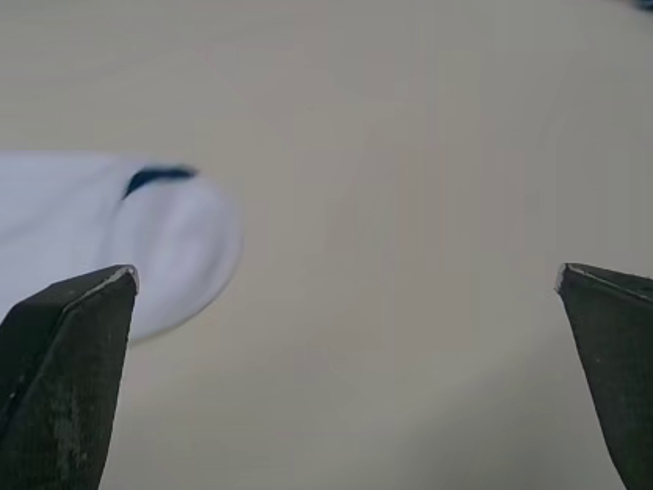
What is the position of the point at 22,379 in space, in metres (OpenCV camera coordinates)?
(-0.031, 0.014, 0.062)

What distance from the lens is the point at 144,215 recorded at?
19.0cm

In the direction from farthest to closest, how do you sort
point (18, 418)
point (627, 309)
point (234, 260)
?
point (234, 260) > point (627, 309) > point (18, 418)

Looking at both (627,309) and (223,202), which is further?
(223,202)

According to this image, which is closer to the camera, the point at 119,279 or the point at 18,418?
the point at 18,418

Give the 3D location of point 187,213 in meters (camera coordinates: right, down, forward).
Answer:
(-0.044, -0.010, 0.192)

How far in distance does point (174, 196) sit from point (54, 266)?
1.67 inches

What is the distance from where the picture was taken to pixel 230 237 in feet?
0.61

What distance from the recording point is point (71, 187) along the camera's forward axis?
205 mm

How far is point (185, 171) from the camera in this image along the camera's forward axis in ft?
0.69

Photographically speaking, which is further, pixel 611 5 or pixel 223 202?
pixel 611 5

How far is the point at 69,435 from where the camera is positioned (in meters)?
0.07

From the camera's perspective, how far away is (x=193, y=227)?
0.616 feet

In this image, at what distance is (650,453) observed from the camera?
0.262 feet

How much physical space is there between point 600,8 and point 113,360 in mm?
292

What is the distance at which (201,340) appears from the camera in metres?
0.16

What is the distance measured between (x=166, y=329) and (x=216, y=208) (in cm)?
4.7

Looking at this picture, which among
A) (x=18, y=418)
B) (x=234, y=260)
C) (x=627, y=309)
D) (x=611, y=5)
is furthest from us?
(x=611, y=5)

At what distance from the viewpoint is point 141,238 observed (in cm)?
18.4

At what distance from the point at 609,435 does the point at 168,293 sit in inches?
4.59

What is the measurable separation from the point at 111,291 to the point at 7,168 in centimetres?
15.4

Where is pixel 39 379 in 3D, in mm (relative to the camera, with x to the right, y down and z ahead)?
(-30, 14, 63)
